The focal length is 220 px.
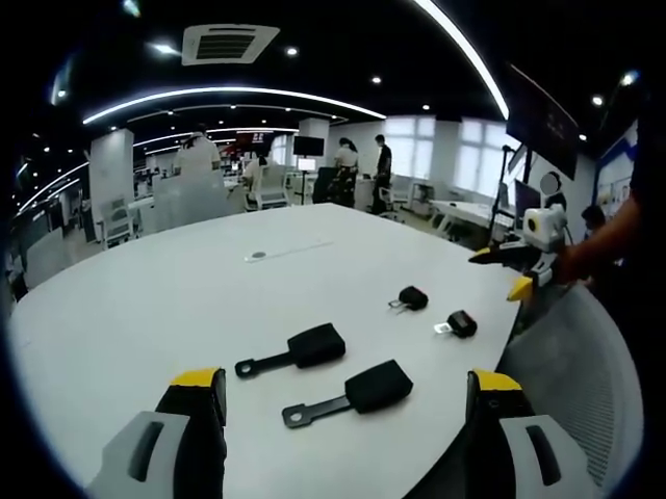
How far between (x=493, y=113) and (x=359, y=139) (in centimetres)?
337.0

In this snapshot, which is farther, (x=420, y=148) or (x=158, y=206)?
(x=420, y=148)

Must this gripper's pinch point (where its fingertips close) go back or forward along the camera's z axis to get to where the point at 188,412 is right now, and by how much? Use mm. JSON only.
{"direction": "back", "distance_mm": 61}

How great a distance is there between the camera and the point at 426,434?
7.39 inches

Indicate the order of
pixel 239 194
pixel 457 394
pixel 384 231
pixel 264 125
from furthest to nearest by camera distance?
pixel 264 125 → pixel 239 194 → pixel 384 231 → pixel 457 394

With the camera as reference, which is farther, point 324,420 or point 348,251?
point 348,251

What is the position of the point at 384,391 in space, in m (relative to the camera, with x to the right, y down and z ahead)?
(0.048, 0.144, 0.219)

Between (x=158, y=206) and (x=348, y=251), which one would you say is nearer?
(x=348, y=251)

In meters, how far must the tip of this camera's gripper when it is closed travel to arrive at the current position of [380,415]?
0.162

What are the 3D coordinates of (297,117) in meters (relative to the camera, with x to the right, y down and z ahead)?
(-1.257, -4.074, 4.968)

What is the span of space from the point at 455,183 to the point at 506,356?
4166mm

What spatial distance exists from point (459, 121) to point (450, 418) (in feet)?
15.662

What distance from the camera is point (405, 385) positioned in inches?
8.97

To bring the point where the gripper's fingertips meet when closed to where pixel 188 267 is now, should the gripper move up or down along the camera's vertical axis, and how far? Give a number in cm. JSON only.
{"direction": "up", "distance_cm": 5.3}

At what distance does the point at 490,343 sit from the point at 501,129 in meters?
4.372

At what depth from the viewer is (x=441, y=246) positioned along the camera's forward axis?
0.757 metres

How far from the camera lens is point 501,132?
2.654 metres

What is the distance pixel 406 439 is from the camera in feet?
0.605

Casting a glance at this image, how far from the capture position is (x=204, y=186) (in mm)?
1063

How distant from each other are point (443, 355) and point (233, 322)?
355mm

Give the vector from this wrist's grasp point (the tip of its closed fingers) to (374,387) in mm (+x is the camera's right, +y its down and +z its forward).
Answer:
(33, 82, 109)

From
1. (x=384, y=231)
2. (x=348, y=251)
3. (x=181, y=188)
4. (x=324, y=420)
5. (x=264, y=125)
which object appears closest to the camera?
(x=324, y=420)

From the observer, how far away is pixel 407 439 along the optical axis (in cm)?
18.4

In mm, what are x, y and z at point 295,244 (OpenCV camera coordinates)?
(-148, -65, 671)

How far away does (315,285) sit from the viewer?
0.471 metres

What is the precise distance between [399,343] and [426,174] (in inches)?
177.08

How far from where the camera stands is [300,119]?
499.1 cm
